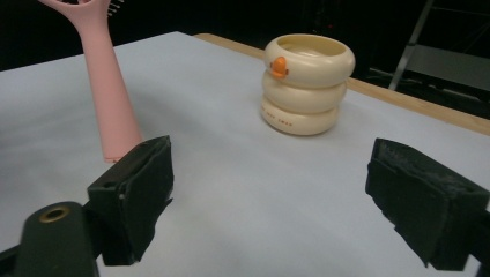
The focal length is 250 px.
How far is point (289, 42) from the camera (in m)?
0.313
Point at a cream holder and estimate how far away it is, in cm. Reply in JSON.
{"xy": [310, 60], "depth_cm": 25.4}
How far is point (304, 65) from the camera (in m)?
0.255
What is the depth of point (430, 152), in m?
0.296
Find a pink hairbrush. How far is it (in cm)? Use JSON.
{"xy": [87, 13], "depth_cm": 17.4}
